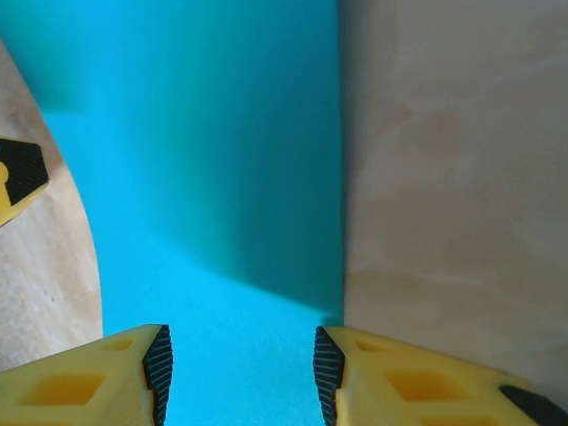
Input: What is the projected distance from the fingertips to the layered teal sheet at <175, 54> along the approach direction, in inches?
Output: Approx. 1 in.
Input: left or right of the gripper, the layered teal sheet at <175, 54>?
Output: Looks like left.
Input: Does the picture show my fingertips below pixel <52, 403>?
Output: No.
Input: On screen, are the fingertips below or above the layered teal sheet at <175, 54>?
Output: In the photo, the fingertips are below the layered teal sheet at <175, 54>.
